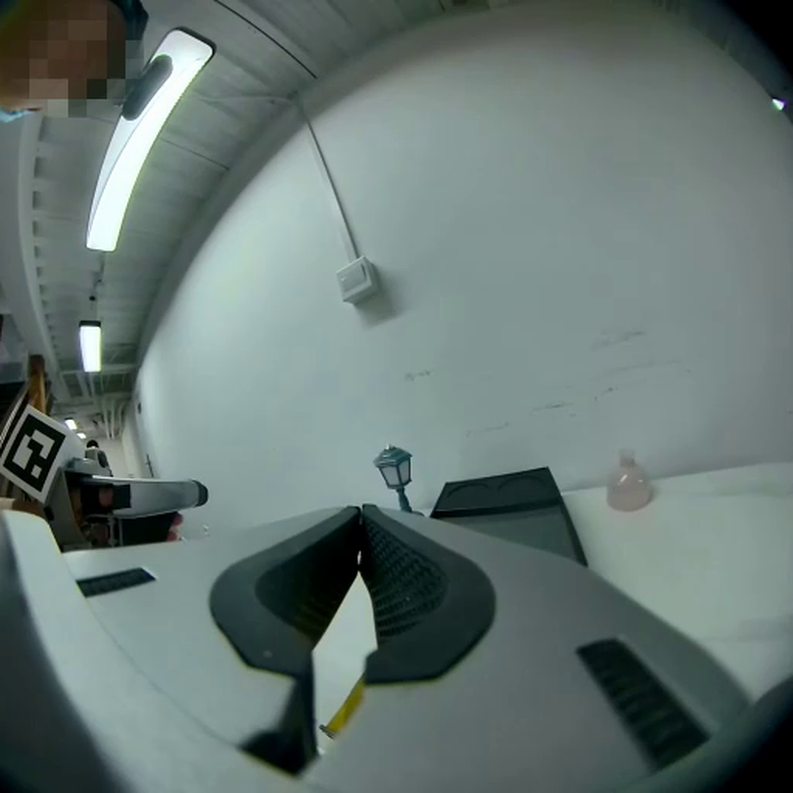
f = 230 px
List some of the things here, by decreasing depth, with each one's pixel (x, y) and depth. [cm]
- white wall switch box: [357, 281], 53.0 cm
- small lantern lamp: [394, 462], 43.7 cm
- black tray: [527, 507], 29.3 cm

